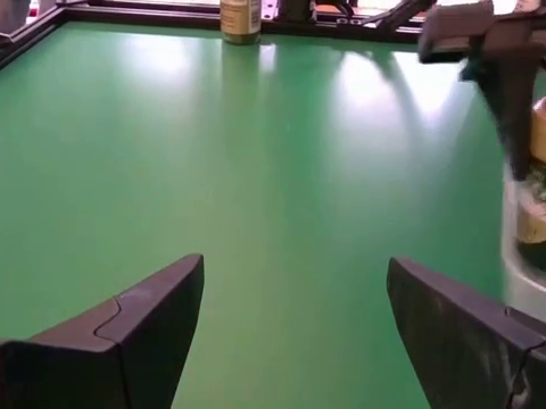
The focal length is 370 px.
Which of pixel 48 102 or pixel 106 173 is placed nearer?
pixel 106 173

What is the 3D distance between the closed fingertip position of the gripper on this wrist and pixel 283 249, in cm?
15.3

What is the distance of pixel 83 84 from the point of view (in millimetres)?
420

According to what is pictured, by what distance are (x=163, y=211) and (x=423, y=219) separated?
0.668 feet

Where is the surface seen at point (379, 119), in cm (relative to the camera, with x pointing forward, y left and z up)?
(39.7, -11.3, 9.1)

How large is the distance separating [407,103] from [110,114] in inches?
12.92

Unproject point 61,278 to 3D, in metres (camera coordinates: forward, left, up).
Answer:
(0.232, 0.137, -0.048)

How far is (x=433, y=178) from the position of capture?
1.086 ft

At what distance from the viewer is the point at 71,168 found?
31.1cm

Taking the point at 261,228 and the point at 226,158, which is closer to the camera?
the point at 261,228

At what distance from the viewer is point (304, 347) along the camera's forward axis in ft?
0.693

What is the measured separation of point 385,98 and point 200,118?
0.216 meters

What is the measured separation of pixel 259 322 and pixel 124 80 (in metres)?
0.348

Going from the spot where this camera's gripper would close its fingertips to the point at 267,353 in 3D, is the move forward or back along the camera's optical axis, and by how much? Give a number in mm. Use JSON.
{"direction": "forward", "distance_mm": 97}

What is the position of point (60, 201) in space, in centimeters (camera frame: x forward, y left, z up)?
(28.2, 16.6, 0.2)

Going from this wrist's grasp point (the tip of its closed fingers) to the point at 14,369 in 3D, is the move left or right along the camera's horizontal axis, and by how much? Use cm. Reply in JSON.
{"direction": "left", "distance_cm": 3.3}

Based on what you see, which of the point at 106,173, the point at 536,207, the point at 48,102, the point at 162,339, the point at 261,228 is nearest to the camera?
the point at 162,339

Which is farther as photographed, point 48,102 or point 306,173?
point 48,102

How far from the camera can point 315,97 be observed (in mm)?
427

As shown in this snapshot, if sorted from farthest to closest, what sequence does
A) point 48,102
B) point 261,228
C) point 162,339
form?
1. point 48,102
2. point 261,228
3. point 162,339

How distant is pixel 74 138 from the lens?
344 millimetres

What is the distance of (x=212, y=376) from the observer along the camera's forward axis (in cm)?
19.5

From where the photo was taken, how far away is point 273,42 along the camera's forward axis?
0.537 m

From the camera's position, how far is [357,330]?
22.1 cm

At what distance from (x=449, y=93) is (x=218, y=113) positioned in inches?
11.12

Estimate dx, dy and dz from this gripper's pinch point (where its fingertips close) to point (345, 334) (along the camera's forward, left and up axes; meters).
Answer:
(0.109, -0.036, -0.057)

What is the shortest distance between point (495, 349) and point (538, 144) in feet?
0.592
